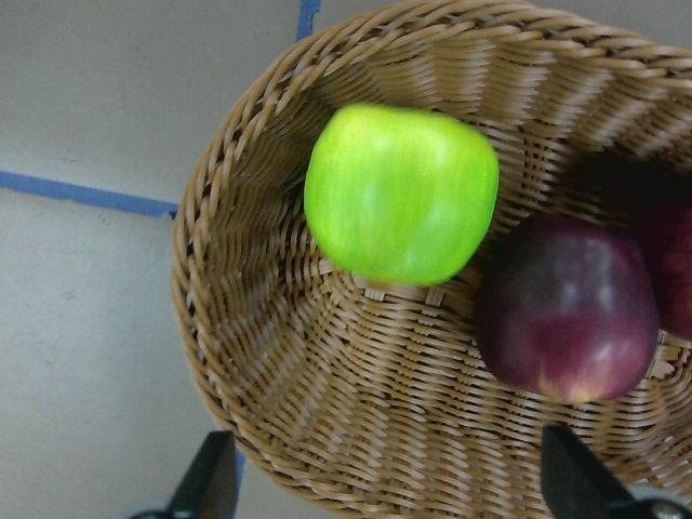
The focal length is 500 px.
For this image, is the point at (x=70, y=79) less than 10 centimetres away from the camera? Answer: No
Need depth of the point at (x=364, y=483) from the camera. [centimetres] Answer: Approximately 25 centimetres.
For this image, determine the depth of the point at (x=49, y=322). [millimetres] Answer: Looks like 295 millimetres.
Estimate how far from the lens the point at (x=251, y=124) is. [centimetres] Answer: 20 centimetres.
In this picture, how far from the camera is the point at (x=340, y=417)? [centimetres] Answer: 27 centimetres.
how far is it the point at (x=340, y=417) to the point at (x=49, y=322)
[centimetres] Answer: That's roughly 18 centimetres.
